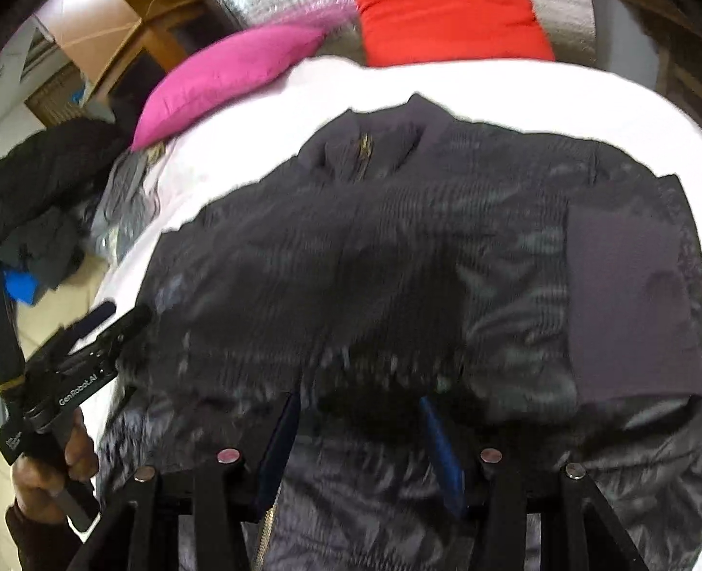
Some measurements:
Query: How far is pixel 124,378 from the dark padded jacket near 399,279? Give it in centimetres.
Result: The 3D distance between pixel 124,378 and the dark padded jacket near 399,279 comes to 27.4 centimetres.
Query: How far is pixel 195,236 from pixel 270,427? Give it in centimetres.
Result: The 3D distance between pixel 195,236 and pixel 270,427 comes to 26.9 centimetres.
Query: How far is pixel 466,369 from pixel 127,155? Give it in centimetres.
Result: The 3D distance between pixel 466,369 and pixel 127,155 comes to 79.4 centimetres.
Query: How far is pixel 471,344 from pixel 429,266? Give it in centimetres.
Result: The 3D distance between pixel 471,344 and pixel 429,266 comes to 4.6 centimetres.
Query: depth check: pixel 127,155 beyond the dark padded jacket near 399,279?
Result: Yes
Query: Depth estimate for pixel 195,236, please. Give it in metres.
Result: The range from the camera to pixel 195,236 is 0.288 metres.
